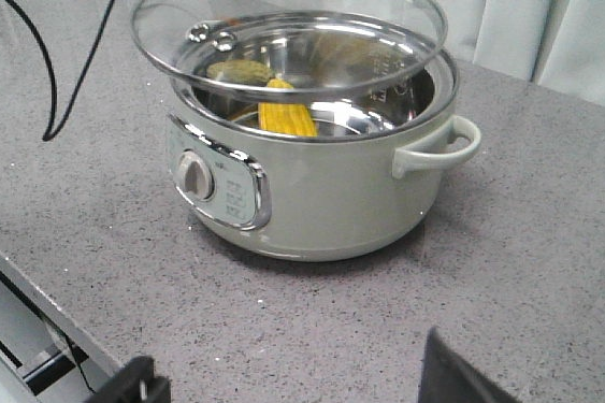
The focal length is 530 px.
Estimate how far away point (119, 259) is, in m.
0.464
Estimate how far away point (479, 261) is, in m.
0.466
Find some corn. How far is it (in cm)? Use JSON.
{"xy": [286, 118], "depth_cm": 45.6}
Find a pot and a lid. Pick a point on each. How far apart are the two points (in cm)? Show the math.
Pot: at (335, 193), depth ≈ 38.6 cm
Lid: at (335, 48), depth ≈ 52.2 cm
Difference in the image plane ≈ 15.6 cm
Depth difference = 52.2 − 38.6 = 13.6 cm
Straight-line distance = √(difference in the image plane² + depth difference²) = √(15.6² + 13.6²) = 20.7 cm
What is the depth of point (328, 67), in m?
0.532
